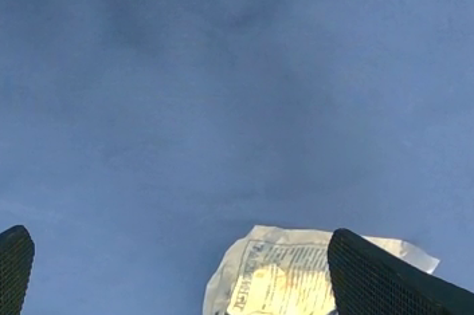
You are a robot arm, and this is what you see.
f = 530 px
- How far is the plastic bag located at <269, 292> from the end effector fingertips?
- It's 0.176 m.
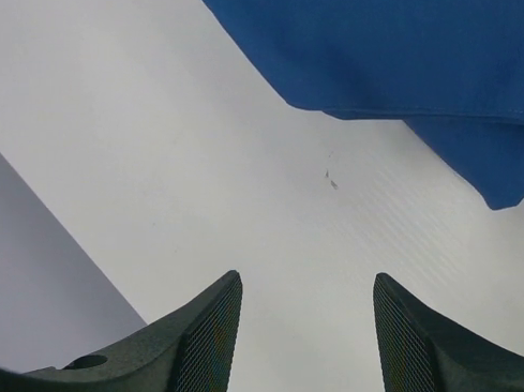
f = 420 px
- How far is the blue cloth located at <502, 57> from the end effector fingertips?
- It's 0.116 m.
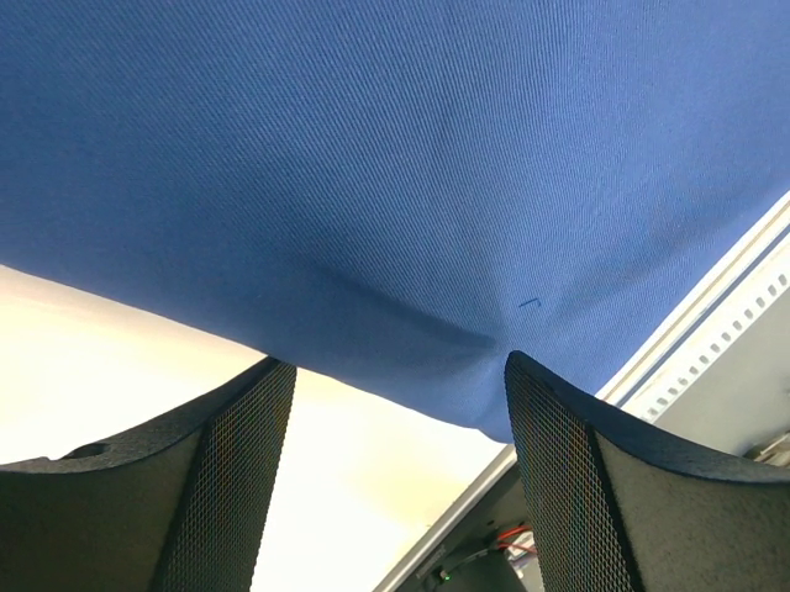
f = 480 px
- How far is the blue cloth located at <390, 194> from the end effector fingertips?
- It's 0.060 m.
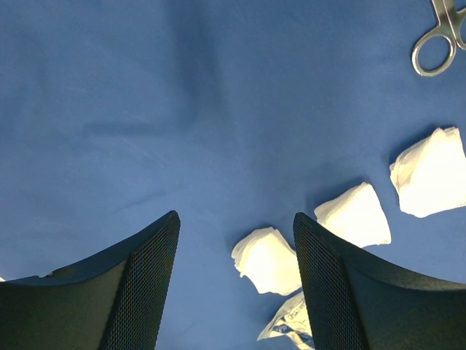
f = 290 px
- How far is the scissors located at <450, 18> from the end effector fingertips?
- It's 0.178 m.
